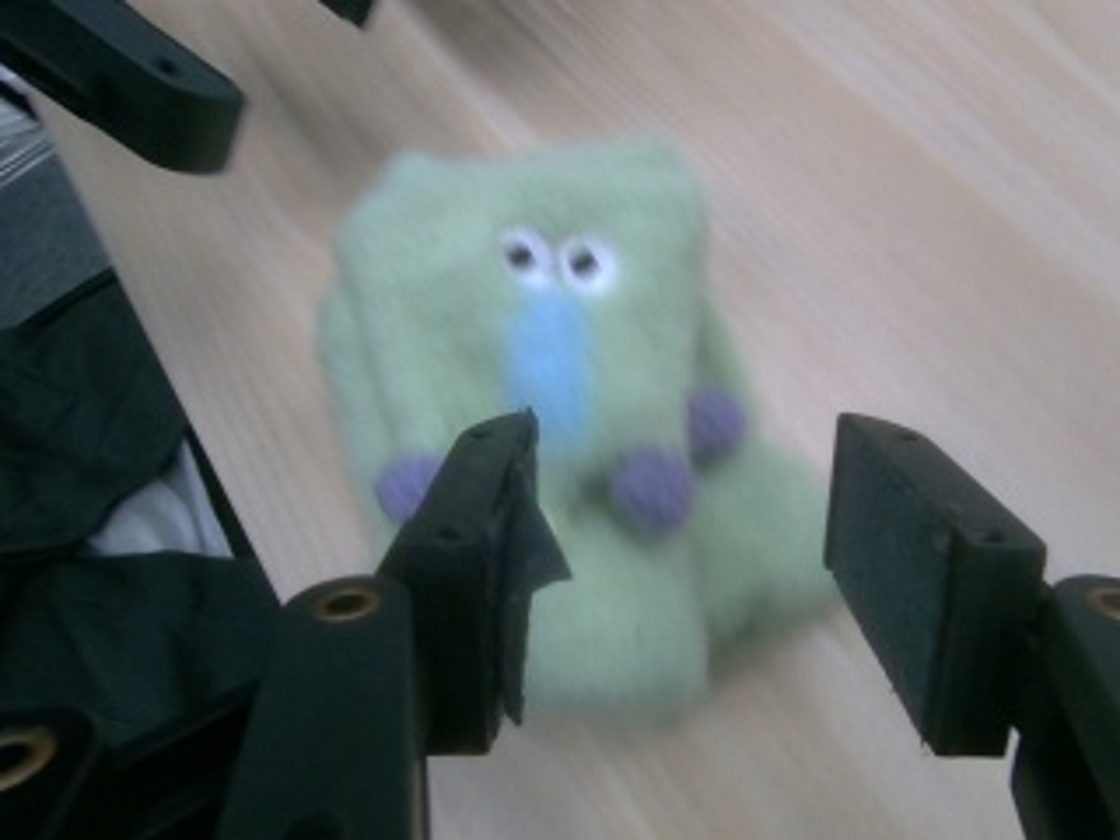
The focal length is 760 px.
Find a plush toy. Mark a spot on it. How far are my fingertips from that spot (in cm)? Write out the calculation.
Where the fingertips would meet: at (674, 464), depth ≈ 11.2 cm
Plush toy: at (516, 302), depth ≈ 13.3 cm
Forward = object depth - fingertip depth = 13.3 - 11.2 = 2.1 cm
Right of the fingertips ≈ -2.6 cm
Down from the fingertips ≈ -2.7 cm
Distance = √(forward² + right² + down²) = √(2.1² + (-2.6)² + (-2.7)²) = 4.3 cm
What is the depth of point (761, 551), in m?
0.15
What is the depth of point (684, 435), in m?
0.14
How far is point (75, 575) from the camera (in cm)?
26.5
